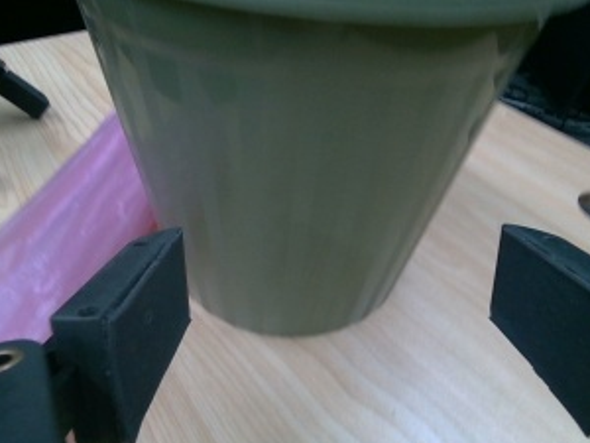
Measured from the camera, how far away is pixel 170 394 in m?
0.222

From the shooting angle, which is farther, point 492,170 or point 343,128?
point 492,170

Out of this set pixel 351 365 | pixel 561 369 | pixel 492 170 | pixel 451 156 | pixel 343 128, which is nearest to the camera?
pixel 561 369

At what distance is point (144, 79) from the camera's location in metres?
0.148

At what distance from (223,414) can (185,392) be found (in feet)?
0.075

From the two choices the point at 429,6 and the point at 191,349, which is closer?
the point at 429,6

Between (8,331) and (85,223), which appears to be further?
(85,223)

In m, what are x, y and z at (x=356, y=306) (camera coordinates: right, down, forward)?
(0.035, 0.048, 0.242)

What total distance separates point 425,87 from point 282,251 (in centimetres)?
9.2

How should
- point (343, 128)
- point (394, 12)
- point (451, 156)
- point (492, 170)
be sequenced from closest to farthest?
point (394, 12)
point (343, 128)
point (451, 156)
point (492, 170)

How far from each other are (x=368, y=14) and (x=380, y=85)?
23 mm

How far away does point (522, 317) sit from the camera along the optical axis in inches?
3.37

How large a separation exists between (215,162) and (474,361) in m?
0.190

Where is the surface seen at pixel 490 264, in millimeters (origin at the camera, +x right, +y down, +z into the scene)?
(140, 31, 301)

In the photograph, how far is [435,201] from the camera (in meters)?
0.197

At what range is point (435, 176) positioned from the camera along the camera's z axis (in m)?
0.175

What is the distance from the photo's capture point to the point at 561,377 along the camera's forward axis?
0.247ft

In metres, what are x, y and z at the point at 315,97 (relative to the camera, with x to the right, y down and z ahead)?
(0.007, -0.039, 0.133)

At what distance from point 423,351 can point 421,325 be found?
0.017m

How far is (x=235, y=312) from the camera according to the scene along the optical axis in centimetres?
24.0

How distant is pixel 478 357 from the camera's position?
0.248 metres

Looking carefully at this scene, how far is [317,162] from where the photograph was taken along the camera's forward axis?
0.152 meters

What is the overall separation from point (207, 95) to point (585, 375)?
0.407ft
